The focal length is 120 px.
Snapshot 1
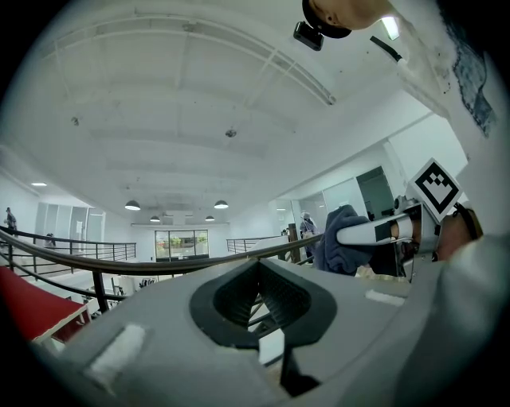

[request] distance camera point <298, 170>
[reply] ~2.78 m
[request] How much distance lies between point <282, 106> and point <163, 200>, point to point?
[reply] ~6.79 m
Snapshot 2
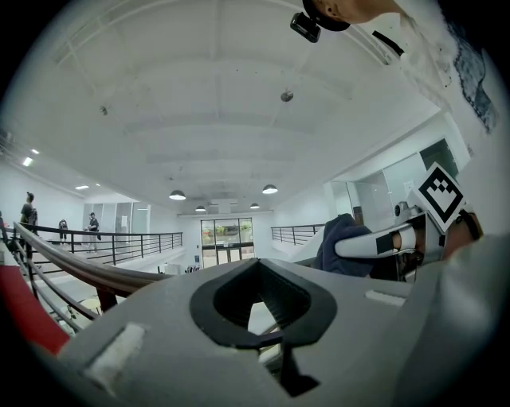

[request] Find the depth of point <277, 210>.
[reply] ~7.35 m
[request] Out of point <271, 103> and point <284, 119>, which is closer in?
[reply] Point <271, 103>
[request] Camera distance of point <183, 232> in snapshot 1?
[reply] ~7.01 m
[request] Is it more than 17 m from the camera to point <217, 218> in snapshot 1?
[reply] No
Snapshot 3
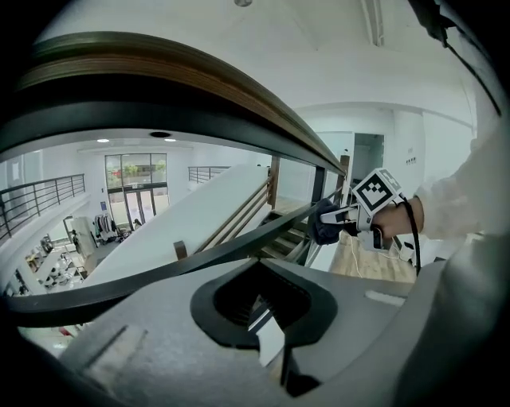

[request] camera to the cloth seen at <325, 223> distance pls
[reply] ~0.30 m
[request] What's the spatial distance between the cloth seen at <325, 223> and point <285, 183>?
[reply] ~4.33 m
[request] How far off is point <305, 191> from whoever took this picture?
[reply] ~4.02 m
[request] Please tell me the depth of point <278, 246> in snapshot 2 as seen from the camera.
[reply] ~6.48 m
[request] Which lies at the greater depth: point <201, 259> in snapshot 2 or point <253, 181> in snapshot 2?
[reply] Point <201, 259> in snapshot 2
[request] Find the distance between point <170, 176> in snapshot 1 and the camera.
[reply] ~3.94 m
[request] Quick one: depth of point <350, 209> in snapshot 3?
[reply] ~0.24 m
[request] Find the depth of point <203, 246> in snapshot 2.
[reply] ~7.15 m
